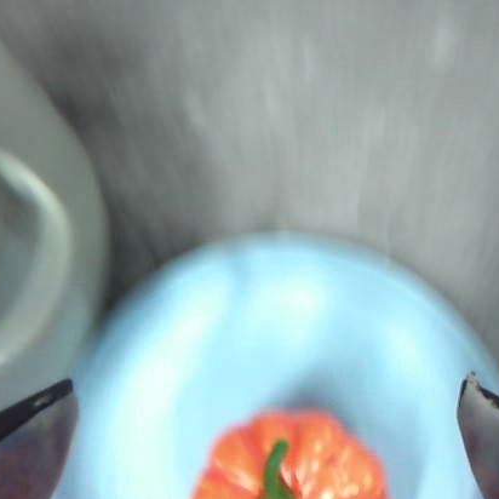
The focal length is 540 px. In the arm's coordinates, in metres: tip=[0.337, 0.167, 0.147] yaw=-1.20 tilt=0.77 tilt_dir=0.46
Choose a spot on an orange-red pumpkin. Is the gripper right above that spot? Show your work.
Orange-red pumpkin: pixel (290, 497)
Going straight down, the gripper lands at: (283, 437)
Error right in the picture ≈ 0.003 m
Error up in the picture ≈ -0.020 m
Picture right, in the arm's axes = (cos(yaw), sin(yaw)) = (cos(-1.20), sin(-1.20)) = (0.362, -0.932)
Picture up, in the arm's axes = (-sin(yaw), cos(yaw)) = (0.932, 0.362)
Move = error right × picture right + error up × picture up = 0.003 × (0.362, -0.932) + (-0.020) × (0.932, 0.362) = (-0.018, -0.010) m
Target = tip + move = (0.337, 0.167) + (-0.018, -0.010) = (0.319, 0.157) m
Distance to move = √((-0.018)² + (-0.010)²) = 0.021 m
Lined up (within 0.02 m)? 0.021 ≥ 0.02, so no
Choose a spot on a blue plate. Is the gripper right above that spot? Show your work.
Blue plate: pixel (237, 327)
Going straight down, the gripper lands at: (283, 437)
Error right in the picture ≈ -0.025 m
Error up in the picture ≈ 0.060 m
Picture right, in the arm's axes = (cos(yaw), sin(yaw)) = (cos(-1.20), sin(-1.20)) = (0.362, -0.932)
Picture up, in the arm's axes = (-sin(yaw), cos(yaw)) = (0.932, 0.362)
Move = error right × picture right + error up × picture up = -0.025 × (0.362, -0.932) + 0.060 × (0.932, 0.362) = (0.047, 0.045) m
Target = tip + move = (0.337, 0.167) + (0.047, 0.045) = (0.384, 0.212) m
Distance to move = √(0.047² + 0.045²) = 0.065 m
Lined up (within 0.02 m)? 0.065 ≥ 0.02, so no
